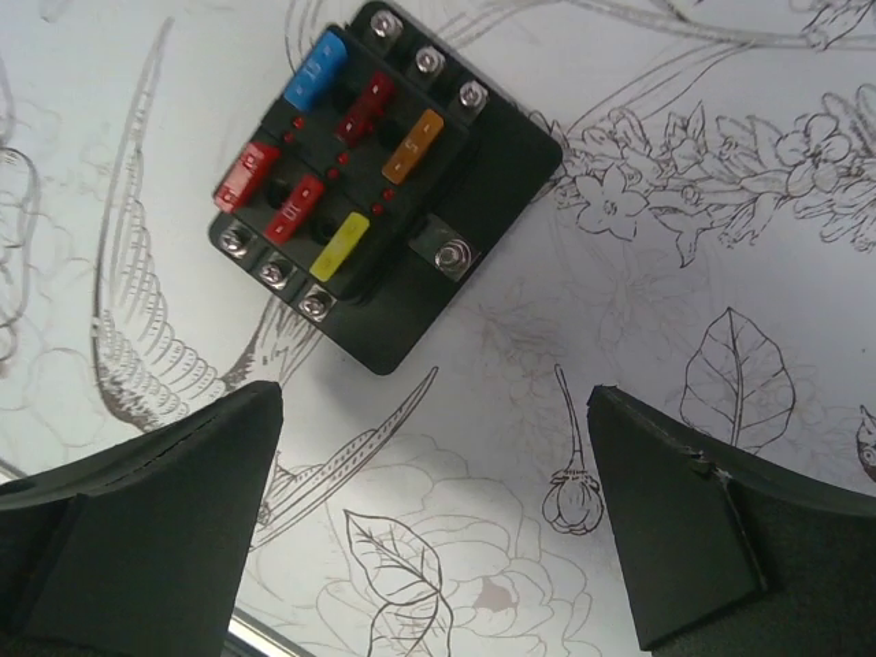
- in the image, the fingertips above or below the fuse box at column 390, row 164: below
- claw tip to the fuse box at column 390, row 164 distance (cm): 6.2
